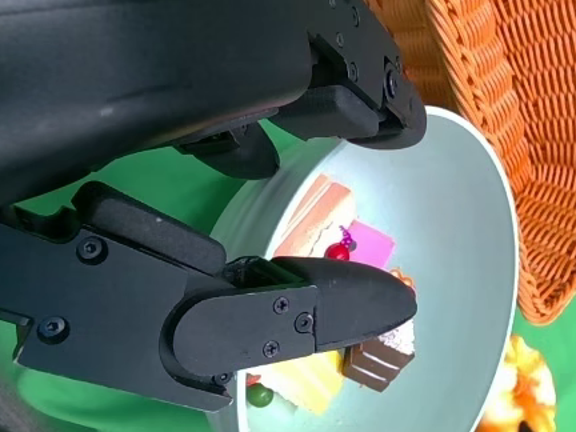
Q: Quick check: how far is point 519,204 from point 308,234, in millimetres?
A: 270 millimetres.
Q: Is the camera more than 450 millimetres away from point 6,418? (yes/no)
A: Yes.
Q: Is point 308,234 farther from the camera than point 575,344? (yes/no)
A: No.
Q: Please verify whether the lens is less than 350 millimetres from point 394,350. (yes/no)
A: Yes.
Q: Point 19,416 — depth, in millimetres?
A: 842 millimetres.
Q: Please estimate how far point 394,350 lies from point 6,418. (in millimetres)
A: 800 millimetres.
Q: Range to point 458,351, in millimetres?
A: 292 millimetres.
